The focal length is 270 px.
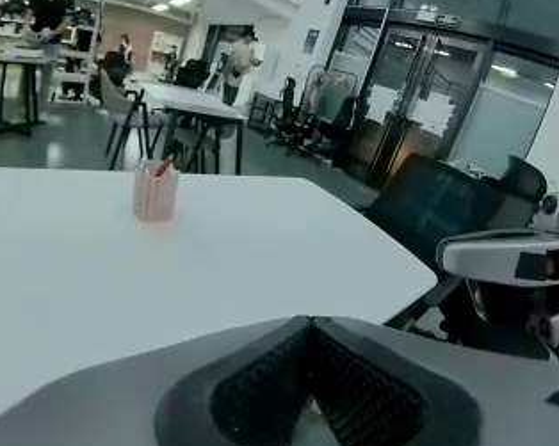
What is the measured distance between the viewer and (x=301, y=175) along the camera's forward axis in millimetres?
3551

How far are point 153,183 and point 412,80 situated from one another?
396.5 centimetres

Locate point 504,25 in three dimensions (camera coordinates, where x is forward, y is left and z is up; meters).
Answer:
(2.123, -2.797, 2.408)

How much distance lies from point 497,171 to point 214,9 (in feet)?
20.097

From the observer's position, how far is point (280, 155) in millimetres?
4056

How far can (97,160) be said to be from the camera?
219.1cm

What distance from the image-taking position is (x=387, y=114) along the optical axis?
11.782 ft

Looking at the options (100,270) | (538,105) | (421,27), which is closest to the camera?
(100,270)

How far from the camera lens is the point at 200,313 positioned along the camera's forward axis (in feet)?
1.244

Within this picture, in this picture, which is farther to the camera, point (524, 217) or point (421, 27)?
point (421, 27)

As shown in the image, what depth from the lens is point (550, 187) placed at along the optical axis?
201.2cm

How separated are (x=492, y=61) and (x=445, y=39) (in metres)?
0.715

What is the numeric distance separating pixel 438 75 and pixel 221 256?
153.49 inches

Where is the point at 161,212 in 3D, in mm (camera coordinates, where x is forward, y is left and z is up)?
(523, 236, 18)

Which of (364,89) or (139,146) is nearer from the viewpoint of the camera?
(139,146)

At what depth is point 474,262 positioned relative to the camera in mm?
163

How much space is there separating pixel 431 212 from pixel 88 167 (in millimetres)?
2521

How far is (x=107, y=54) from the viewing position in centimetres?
336.9

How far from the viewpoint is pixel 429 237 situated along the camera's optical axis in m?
1.026

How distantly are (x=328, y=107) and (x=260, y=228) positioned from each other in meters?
4.118

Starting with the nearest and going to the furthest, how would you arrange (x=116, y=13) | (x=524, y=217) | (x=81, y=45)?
(x=524, y=217)
(x=81, y=45)
(x=116, y=13)

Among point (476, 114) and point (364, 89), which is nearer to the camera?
point (476, 114)

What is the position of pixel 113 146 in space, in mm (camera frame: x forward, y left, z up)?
(2554, 1764, 754)
